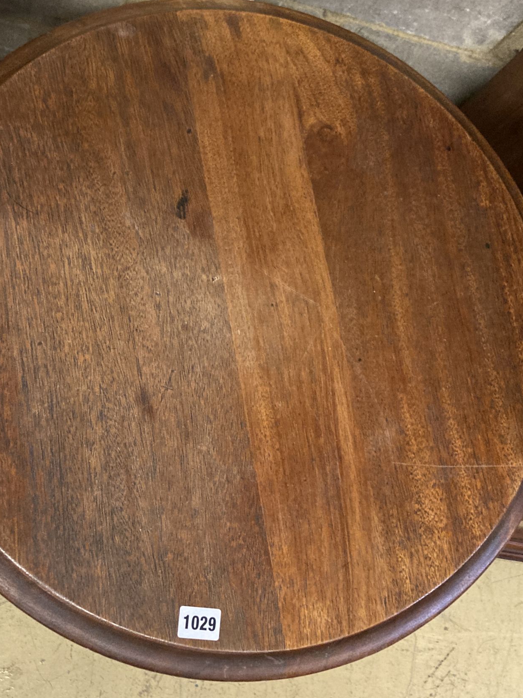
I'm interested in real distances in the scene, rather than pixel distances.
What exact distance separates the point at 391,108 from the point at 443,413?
41cm

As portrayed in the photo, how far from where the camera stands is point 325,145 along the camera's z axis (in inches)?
36.4

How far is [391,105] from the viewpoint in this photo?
0.97 meters

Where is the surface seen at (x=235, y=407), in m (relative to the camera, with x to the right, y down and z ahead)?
(-0.03, 0.07, 0.82)

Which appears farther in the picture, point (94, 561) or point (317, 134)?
point (317, 134)

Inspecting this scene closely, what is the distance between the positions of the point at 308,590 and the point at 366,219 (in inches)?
18.0

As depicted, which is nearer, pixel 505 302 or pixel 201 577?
pixel 201 577

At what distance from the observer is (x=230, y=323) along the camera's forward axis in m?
0.85

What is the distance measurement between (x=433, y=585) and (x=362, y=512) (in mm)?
116

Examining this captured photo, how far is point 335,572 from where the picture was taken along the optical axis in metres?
0.81

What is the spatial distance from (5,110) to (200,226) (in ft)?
0.86

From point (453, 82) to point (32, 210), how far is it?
42.8 inches

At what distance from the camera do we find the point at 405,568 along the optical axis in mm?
830

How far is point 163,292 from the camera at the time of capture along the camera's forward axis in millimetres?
826

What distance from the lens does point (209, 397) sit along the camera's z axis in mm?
816

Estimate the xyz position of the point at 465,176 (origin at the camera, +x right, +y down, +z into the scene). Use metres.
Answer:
(0.27, -0.23, 0.98)

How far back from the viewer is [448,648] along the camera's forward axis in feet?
5.31

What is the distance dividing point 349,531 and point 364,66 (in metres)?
0.61

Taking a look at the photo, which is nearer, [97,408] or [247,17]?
[97,408]

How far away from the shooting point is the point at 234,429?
815 mm

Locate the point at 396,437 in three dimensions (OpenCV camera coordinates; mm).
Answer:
(159, 105, 863)
